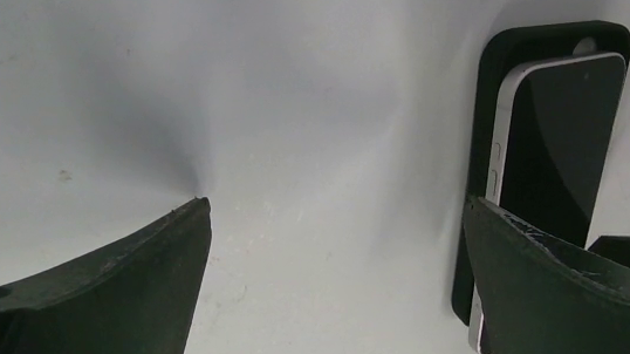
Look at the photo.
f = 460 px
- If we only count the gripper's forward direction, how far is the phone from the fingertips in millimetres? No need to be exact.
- 59 millimetres
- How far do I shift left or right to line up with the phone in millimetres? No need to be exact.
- right: 94 millimetres
